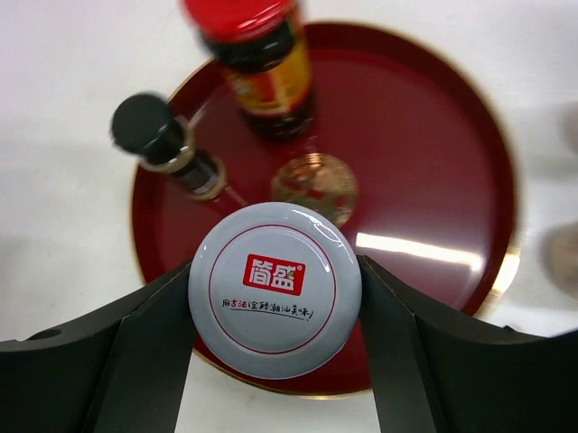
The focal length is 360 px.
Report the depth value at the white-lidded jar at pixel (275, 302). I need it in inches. It's about 4.6 inches away.
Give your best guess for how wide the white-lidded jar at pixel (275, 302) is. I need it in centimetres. 5.9 centimetres
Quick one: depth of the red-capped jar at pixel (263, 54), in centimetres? The camera is 20.1 centimetres from the red-capped jar at pixel (263, 54).
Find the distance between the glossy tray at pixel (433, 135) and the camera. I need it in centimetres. 29.1 centimetres.
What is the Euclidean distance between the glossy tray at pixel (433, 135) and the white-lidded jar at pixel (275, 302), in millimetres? My estimate is 234 millimetres.
